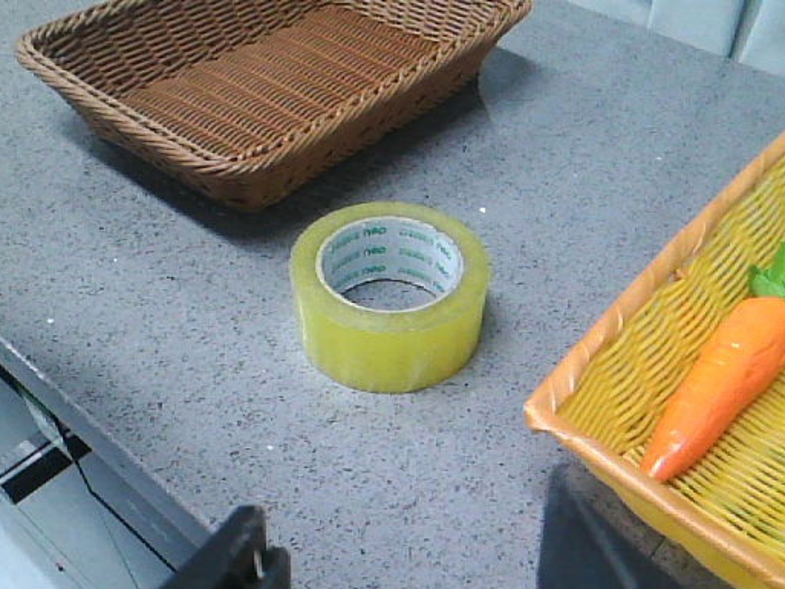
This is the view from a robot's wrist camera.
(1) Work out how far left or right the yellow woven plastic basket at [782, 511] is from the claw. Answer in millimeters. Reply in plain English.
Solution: 180 mm right, roughly.
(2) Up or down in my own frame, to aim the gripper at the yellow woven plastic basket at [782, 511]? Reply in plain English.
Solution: The gripper should go down.
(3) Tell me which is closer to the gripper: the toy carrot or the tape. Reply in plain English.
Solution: Nearer: the tape
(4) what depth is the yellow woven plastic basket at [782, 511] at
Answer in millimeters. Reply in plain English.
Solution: 362 mm, roughly.
